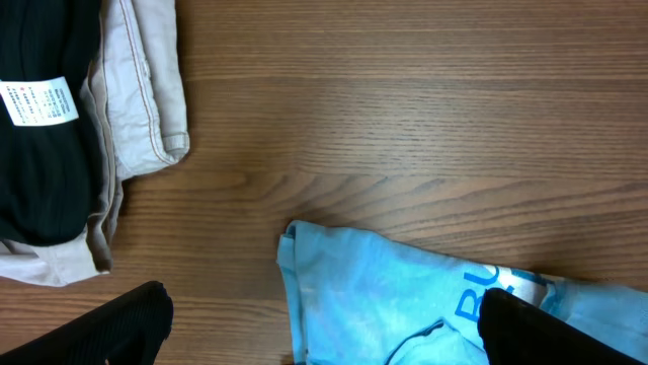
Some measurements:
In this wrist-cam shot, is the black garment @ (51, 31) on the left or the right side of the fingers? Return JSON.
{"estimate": "left"}
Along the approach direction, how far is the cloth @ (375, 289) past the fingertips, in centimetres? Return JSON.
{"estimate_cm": 14.8}
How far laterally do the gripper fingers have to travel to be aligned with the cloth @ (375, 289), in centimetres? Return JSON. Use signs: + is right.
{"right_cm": 4.5}
